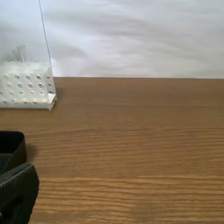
From the end effector fingertips to the rack located at <5, 87> it is 16.6 in.
